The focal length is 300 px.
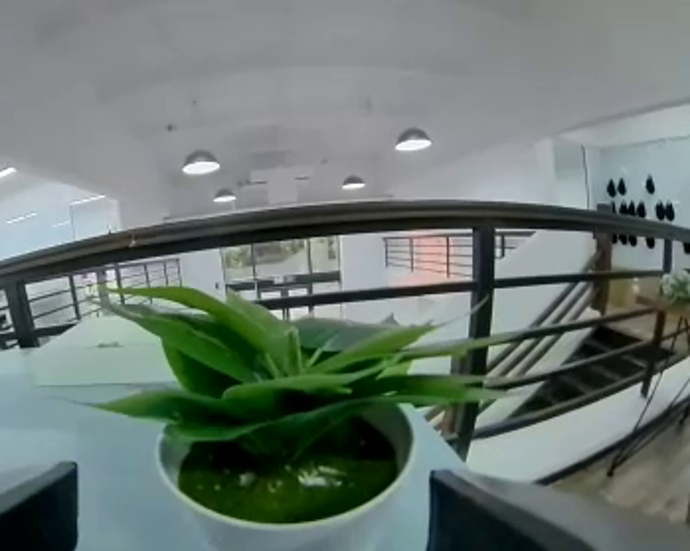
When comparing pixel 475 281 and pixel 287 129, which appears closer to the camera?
pixel 475 281

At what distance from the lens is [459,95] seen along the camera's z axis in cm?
441.4

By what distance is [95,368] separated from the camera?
1.015 feet

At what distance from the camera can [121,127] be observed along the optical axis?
3859 mm

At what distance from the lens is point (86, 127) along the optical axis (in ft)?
9.686

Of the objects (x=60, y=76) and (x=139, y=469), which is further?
(x=60, y=76)

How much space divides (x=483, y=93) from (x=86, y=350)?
16.786ft

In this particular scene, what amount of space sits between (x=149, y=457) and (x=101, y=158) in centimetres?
514.9

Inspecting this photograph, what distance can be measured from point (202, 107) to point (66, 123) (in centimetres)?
212.3

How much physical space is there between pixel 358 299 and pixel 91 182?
15.207ft

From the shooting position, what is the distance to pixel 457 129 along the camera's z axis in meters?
4.763

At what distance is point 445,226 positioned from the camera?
84.9 centimetres

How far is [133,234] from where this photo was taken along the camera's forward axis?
0.606 m

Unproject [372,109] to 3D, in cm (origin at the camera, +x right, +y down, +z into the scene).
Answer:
(60.6, -293.1, 530.3)

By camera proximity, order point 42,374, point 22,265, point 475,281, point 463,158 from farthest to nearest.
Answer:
1. point 463,158
2. point 475,281
3. point 22,265
4. point 42,374

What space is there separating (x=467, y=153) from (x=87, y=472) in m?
5.552

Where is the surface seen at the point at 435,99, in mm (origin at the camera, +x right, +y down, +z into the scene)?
(1611, -2882, 4909)

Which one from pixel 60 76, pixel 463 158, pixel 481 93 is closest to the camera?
pixel 60 76

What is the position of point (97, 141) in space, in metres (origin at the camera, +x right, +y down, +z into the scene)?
(-3.391, -2.199, 3.305)

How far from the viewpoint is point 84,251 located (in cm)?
55.8

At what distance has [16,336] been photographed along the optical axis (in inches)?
19.96

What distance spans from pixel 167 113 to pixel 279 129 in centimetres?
204.0
